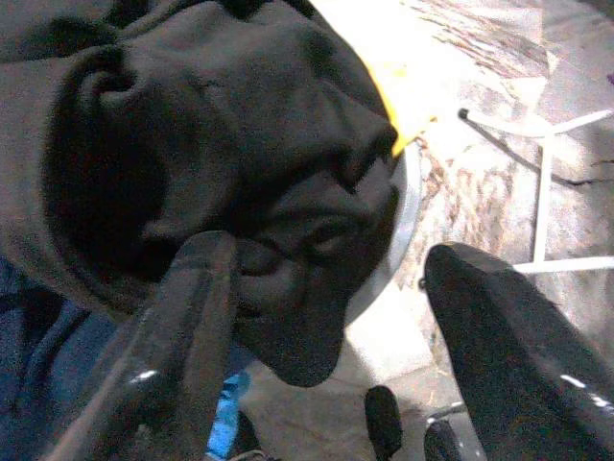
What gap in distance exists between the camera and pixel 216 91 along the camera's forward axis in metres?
0.127

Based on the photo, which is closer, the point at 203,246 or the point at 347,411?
the point at 203,246

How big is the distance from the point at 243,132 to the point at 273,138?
1.8 cm

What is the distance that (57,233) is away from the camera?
0.082 m

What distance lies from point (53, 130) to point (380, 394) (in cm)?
77.8

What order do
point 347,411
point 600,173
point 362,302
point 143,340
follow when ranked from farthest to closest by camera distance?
point 600,173, point 347,411, point 362,302, point 143,340

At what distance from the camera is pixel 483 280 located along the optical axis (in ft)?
0.238

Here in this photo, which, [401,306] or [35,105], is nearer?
[35,105]

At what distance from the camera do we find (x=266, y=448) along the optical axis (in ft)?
2.295

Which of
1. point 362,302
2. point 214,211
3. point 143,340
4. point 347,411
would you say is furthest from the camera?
point 347,411

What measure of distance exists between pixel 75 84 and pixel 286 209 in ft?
0.268

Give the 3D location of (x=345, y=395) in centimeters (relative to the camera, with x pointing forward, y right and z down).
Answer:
(74.7, 6.8, 31.6)

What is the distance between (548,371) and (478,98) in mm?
1171

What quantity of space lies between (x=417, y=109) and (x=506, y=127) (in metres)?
0.855

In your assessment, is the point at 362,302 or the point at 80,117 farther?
the point at 362,302

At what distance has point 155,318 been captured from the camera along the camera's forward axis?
63 mm

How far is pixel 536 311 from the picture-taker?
64mm

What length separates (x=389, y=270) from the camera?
0.930 feet

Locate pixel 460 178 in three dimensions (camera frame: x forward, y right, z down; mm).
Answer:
(977, 376, -131)

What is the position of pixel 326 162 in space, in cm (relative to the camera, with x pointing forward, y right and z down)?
(17.9, 0.8, -3.1)

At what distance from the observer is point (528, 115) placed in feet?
3.595

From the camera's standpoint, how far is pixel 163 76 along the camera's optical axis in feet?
0.346
